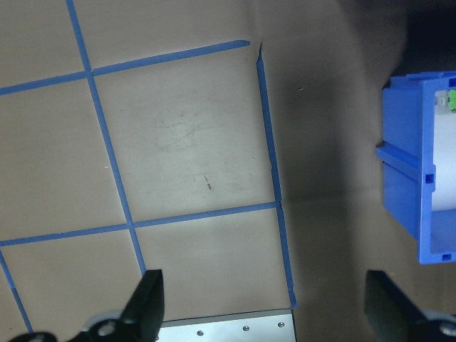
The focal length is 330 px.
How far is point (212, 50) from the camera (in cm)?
45.3
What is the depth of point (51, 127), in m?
0.498
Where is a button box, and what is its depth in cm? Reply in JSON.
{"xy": [420, 179], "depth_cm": 34.7}
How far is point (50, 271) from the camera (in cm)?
57.0
